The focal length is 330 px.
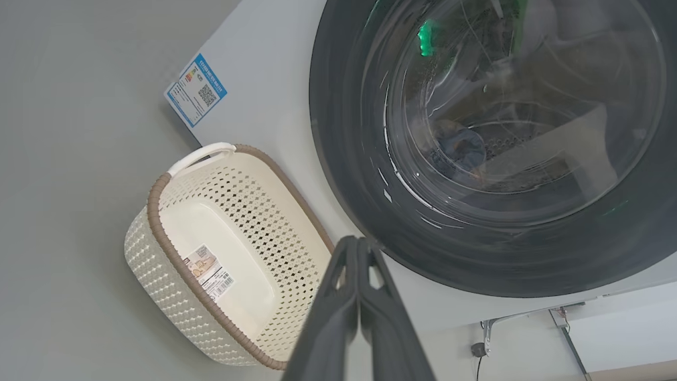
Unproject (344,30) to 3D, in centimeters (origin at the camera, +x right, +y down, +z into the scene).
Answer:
(0.7, -17.3, 36.3)

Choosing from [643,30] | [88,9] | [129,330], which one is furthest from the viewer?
[88,9]

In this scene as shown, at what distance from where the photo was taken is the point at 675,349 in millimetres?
2410

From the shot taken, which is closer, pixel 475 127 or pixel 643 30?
pixel 643 30

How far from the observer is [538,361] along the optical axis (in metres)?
1.823

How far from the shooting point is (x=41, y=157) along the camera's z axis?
15.59 inches

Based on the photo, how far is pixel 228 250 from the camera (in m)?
0.530

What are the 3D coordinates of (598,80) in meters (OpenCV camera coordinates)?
(0.281, -0.120, 0.342)

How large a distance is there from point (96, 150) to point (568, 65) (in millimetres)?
595

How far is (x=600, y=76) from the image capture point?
1.115ft

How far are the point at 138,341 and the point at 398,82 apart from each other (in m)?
0.451

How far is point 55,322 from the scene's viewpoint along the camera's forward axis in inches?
13.36

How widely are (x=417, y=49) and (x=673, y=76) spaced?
0.845 ft

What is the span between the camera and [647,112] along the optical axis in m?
0.324

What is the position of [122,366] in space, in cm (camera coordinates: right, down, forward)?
(-25.1, 20.5, 36.7)

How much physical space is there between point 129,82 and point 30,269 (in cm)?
31.8

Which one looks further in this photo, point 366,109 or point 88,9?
point 88,9

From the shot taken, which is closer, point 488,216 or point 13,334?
point 13,334

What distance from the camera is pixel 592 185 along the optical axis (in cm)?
37.3

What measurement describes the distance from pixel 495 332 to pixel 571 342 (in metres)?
2.103

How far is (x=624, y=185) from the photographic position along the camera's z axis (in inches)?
13.82

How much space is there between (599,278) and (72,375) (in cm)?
59.4

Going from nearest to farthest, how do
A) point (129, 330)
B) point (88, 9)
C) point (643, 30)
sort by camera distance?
point (643, 30) → point (129, 330) → point (88, 9)
